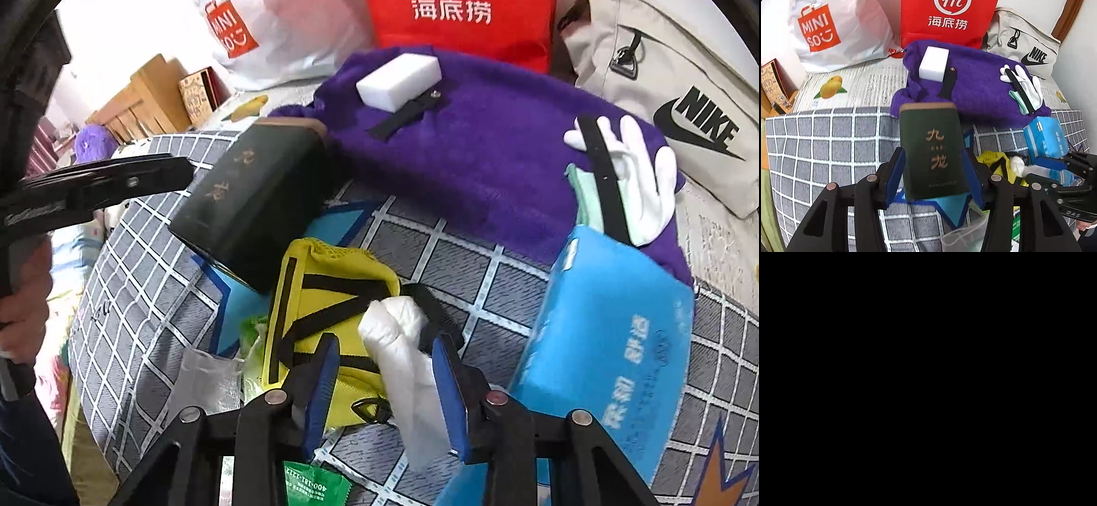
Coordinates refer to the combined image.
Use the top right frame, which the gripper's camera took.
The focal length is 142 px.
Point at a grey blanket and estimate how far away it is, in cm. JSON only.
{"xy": [820, 143], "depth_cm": 17.9}
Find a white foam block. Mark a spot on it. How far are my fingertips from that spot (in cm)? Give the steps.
Where the fingertips would meet: at (933, 151), depth ≈ 13.1 cm
White foam block: at (933, 64), depth ≈ 27.3 cm
Forward = object depth − fingertip depth = 27.3 − 13.1 = 14.2 cm
Right of the fingertips ≈ 0.0 cm
Down from the fingertips ≈ -13.4 cm
Total distance = √(forward² + right² + down²) = √(14.2² + 0.0² + (-13.4)²) = 19.5 cm
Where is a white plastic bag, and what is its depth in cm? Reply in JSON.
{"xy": [832, 22], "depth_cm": 15.8}
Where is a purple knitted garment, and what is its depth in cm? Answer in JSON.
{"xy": [982, 83], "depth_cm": 31.5}
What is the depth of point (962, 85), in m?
0.298
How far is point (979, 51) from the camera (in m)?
0.343
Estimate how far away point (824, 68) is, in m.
0.253
